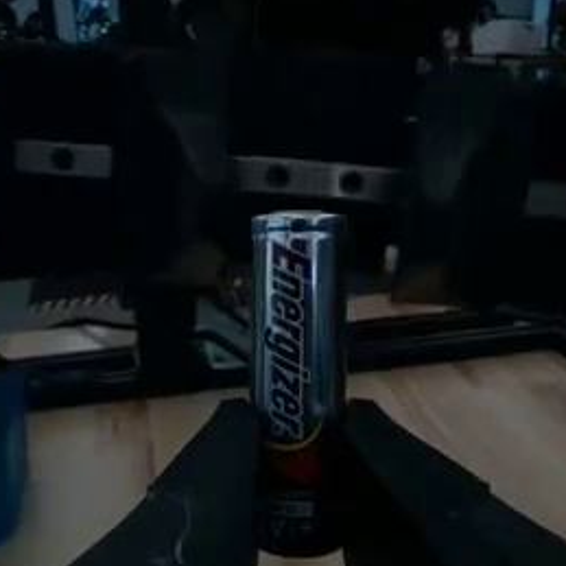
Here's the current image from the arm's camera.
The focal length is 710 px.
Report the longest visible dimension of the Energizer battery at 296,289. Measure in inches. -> ~1.9 in.
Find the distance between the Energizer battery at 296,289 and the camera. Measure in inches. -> ~4.1 in.
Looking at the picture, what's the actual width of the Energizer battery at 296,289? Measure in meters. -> ~0.013 m.
